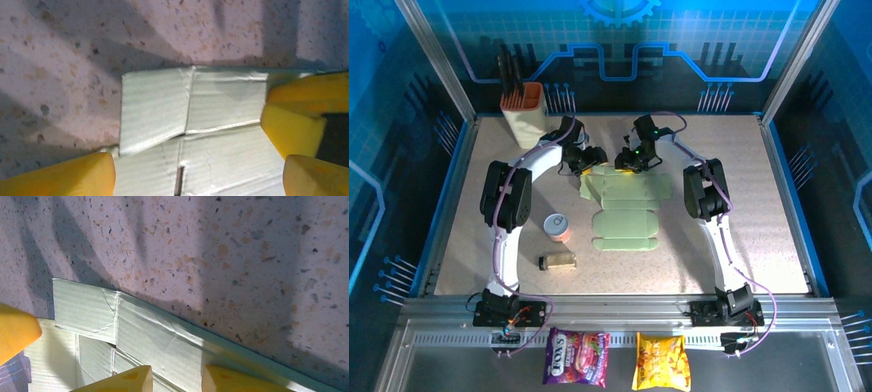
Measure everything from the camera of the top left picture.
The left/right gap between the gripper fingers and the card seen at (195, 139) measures 0.2 cm to the left.
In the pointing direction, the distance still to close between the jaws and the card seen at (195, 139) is 4.2 cm.
